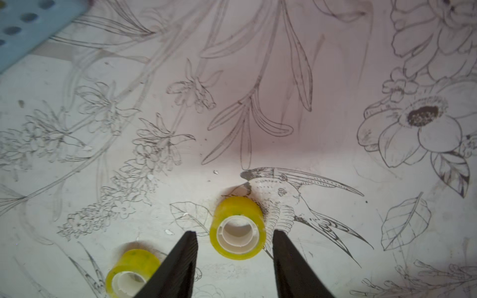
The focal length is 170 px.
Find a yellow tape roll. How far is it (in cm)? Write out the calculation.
Pixel: (237, 228)
Edge pixels: (210, 228), (264, 228)
Span in pixels = 264 - 210 = 54 px
True span ≈ 4.6 cm
Distance = focal length × true span / span in pixels = 170 × 4.6 / 54 = 14.5 cm
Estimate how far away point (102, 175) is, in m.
0.15
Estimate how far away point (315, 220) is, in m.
0.16
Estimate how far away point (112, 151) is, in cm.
14.9
